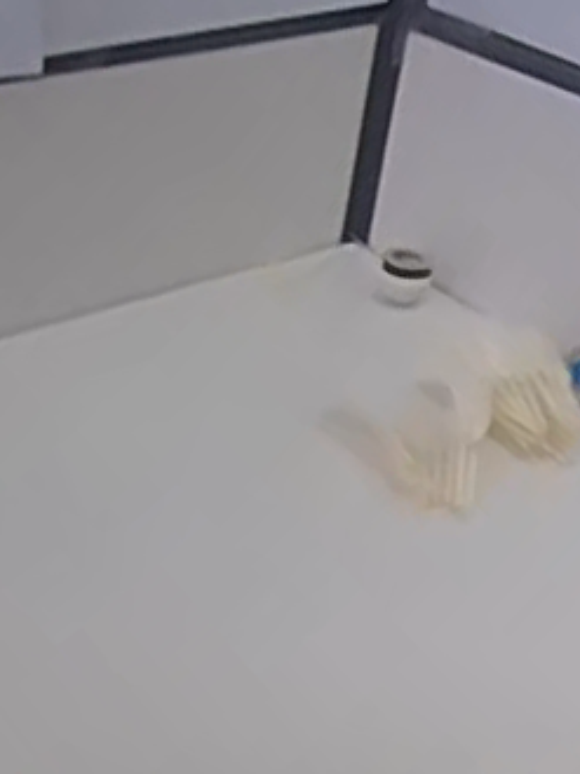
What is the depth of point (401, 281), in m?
0.74
